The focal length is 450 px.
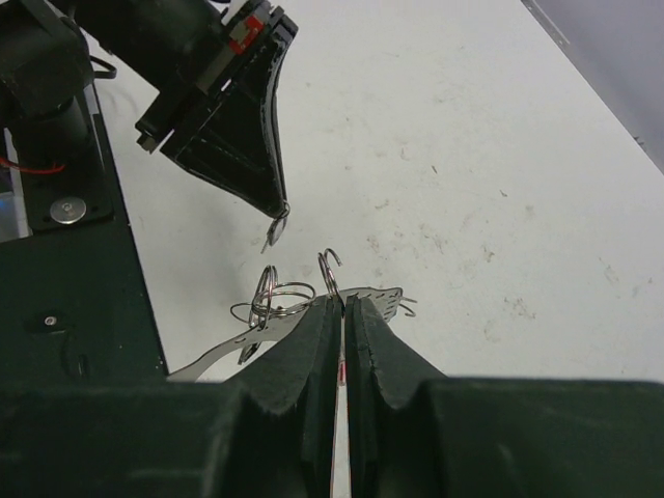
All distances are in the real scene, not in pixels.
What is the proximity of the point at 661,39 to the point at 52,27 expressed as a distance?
0.752m

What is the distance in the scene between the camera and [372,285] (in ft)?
1.492

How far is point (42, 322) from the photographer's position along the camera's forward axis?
1.240 ft

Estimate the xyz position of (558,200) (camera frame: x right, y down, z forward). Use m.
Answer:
(0.291, -0.062, 0.562)

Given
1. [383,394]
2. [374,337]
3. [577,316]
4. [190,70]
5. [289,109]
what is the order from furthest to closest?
1. [289,109]
2. [577,316]
3. [190,70]
4. [374,337]
5. [383,394]

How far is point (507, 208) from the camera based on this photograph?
1.773 ft

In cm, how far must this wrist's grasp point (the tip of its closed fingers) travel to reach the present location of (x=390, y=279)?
31.8

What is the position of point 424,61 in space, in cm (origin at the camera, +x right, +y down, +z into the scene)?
(13.5, -27.0, 64.3)

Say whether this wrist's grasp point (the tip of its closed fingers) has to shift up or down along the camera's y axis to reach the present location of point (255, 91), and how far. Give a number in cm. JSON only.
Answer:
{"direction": "up", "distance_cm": 10.4}

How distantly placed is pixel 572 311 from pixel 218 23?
454mm

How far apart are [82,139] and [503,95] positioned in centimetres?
54.3

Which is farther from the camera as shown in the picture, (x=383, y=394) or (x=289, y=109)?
(x=289, y=109)

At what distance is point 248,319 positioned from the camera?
0.414m

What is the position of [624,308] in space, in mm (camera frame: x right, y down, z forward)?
(336, 69, 501)

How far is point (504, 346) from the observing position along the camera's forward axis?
0.450 m

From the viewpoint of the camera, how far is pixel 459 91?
62.8 centimetres

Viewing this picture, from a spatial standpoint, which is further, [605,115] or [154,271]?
[605,115]

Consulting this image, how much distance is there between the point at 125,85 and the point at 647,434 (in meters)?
0.589

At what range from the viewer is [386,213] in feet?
1.644

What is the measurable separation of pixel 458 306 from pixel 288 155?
9.86 inches

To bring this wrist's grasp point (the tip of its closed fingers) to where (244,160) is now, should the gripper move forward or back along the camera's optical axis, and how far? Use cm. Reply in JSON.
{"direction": "forward", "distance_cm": 13.0}

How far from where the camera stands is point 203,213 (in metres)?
0.459

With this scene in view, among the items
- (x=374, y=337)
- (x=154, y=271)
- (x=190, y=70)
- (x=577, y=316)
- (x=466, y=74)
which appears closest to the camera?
(x=374, y=337)

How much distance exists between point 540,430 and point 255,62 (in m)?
0.240

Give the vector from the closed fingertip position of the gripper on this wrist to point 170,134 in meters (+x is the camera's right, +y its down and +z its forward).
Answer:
(-0.094, -0.083, 0.108)

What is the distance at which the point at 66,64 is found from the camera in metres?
0.359

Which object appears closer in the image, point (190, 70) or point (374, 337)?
point (374, 337)
